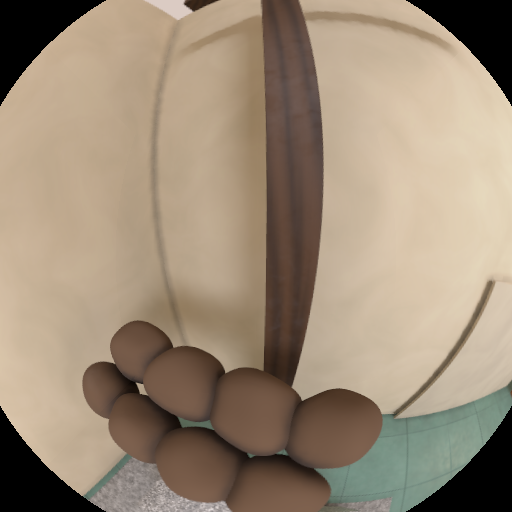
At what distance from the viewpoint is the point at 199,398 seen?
0.195 metres

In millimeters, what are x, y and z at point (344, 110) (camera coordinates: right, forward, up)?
(275, 376, 452)

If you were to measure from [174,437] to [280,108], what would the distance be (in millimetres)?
531

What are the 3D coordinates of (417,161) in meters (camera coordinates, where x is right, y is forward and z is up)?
(0.504, 0.337, 0.295)

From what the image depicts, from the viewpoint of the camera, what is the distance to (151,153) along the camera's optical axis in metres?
0.670

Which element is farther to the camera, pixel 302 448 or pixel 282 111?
pixel 282 111

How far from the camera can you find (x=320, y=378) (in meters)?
0.752

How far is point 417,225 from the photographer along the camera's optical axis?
403mm

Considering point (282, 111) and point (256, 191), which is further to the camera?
point (256, 191)

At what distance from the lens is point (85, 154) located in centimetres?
36.9

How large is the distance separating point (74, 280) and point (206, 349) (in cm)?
86.2

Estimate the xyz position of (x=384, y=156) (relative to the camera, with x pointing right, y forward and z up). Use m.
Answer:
(0.389, 0.383, 0.301)

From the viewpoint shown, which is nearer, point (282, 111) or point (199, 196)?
point (282, 111)

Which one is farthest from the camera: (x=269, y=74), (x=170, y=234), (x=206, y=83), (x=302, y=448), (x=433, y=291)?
(x=170, y=234)

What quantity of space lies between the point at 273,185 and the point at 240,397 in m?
0.317

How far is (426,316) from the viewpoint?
45.8cm

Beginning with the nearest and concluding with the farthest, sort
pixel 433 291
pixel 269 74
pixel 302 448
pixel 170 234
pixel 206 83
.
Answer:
pixel 302 448
pixel 269 74
pixel 433 291
pixel 206 83
pixel 170 234

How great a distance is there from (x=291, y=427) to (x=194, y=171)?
801 millimetres

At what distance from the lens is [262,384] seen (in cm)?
20.2

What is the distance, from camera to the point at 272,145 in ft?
0.802

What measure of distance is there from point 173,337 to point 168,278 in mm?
403

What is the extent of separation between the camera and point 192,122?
56.4 centimetres

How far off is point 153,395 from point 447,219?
89.9 centimetres
